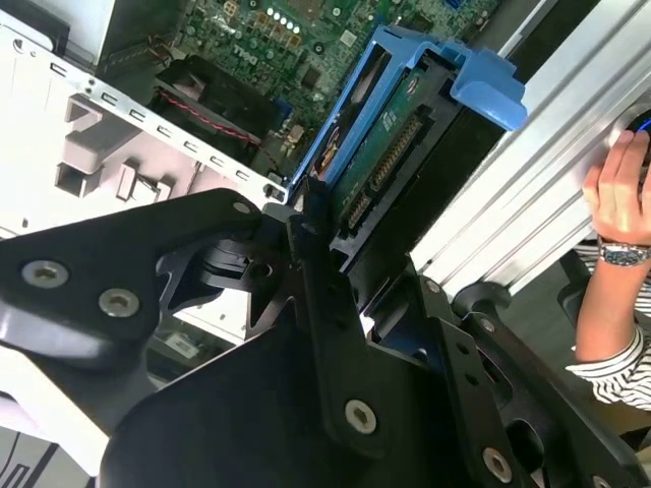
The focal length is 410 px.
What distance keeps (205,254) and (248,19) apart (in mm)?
367

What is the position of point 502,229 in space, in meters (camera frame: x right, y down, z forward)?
(0.236, -0.017, 0.528)

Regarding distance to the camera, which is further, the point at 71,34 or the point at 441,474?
the point at 71,34

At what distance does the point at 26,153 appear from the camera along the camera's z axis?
20.40 inches

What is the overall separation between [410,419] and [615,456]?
52 mm

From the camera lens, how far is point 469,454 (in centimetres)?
6.7

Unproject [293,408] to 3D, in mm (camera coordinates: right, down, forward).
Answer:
(-5, 28, 68)

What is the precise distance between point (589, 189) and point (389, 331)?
44.4 centimetres

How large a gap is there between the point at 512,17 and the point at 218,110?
249 millimetres

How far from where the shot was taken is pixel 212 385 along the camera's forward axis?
6.5 cm

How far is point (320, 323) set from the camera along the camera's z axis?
79mm

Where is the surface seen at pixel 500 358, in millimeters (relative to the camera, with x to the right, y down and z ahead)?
(48, 31, 108)

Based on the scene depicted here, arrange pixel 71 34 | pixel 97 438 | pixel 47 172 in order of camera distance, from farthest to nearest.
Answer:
pixel 47 172 > pixel 71 34 > pixel 97 438

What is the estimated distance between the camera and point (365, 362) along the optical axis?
0.249 ft

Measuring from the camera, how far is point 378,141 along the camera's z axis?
0.13m

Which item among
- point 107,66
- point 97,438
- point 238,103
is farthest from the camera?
point 238,103

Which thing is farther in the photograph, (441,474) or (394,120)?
(394,120)

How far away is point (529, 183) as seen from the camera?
0.49 meters

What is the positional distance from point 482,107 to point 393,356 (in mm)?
66

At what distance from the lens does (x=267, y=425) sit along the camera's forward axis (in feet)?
0.21

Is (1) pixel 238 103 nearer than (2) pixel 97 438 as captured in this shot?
No

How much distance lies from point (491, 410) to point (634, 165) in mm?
445

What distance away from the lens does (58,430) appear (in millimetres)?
63
